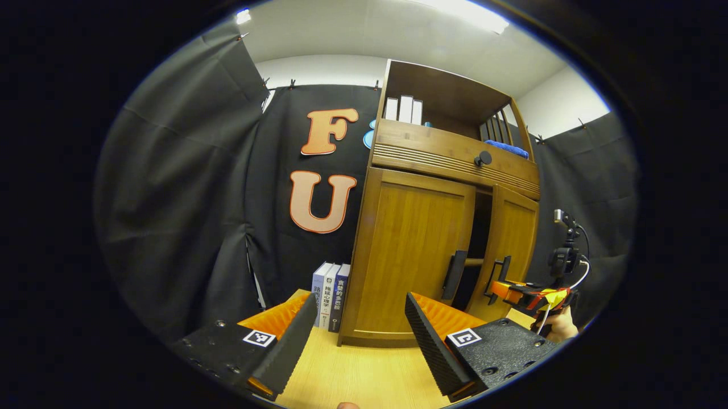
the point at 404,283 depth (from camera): 15.2 inches
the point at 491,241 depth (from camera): 13.4 inches
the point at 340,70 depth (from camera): 34.9 inches
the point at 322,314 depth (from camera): 20.0 inches
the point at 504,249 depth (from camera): 13.7 inches
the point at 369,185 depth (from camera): 15.4 inches
